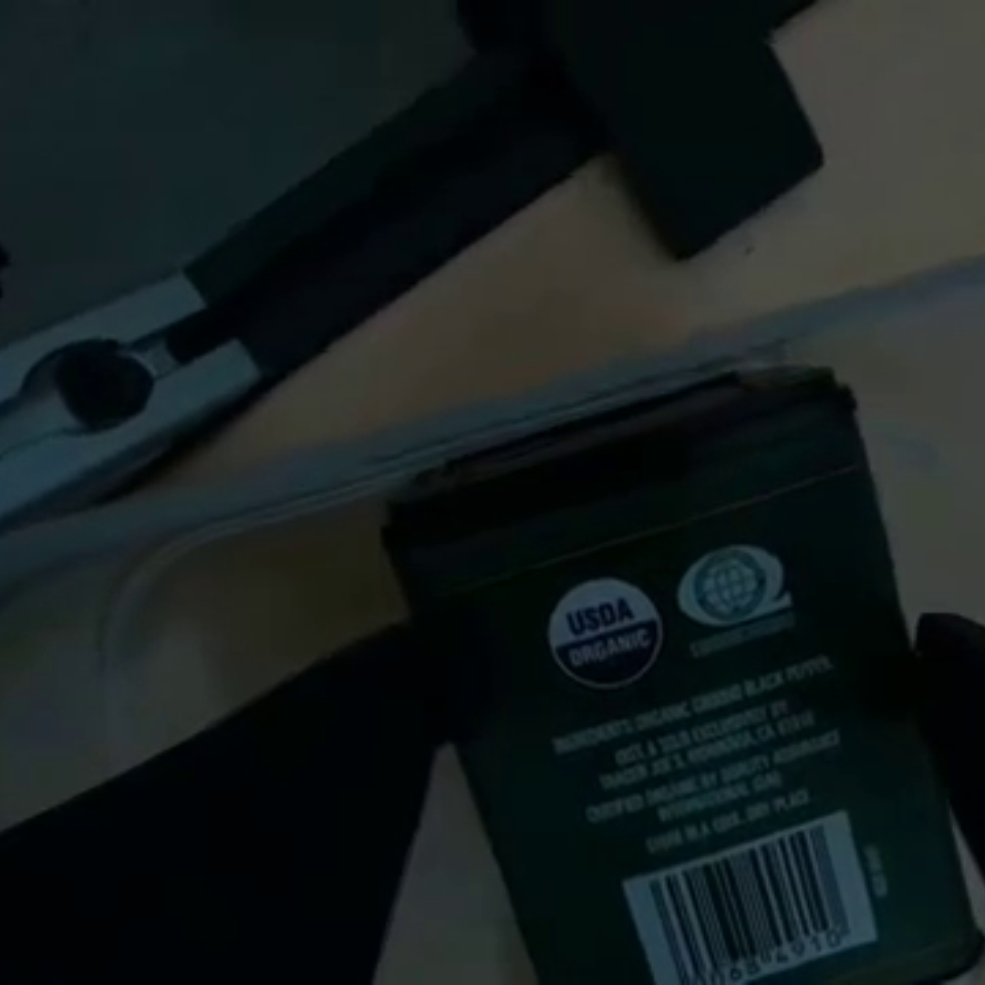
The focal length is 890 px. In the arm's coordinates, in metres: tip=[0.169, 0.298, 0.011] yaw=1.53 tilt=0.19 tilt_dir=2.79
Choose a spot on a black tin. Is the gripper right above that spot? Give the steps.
Black tin: pixel (679, 715)
Going straight down, the gripper lands at: (693, 649)
Error right in the picture ≈ -0.003 m
Error up in the picture ≈ -0.003 m
Picture right, in the arm's axes = (cos(yaw), sin(yaw)) = (cos(1.53), sin(1.53)) = (0.041, 0.999)
Picture up, in the arm's axes = (-sin(yaw), cos(yaw)) = (-0.999, 0.041)
Move = error right * picture right + error up * picture up = -0.003 * (0.041, 0.999) + (-0.003) * (-0.999, 0.041) = (0.003, -0.003) m
Goal = tip + move = (0.169, 0.298) + (0.003, -0.003) = (0.172, 0.295) m
Length of the move = sqrt(0.003^2 + (-0.003)^2) = 0.004 m
Lined up (within 0.02 m)? 0.004 < 0.02, so yes
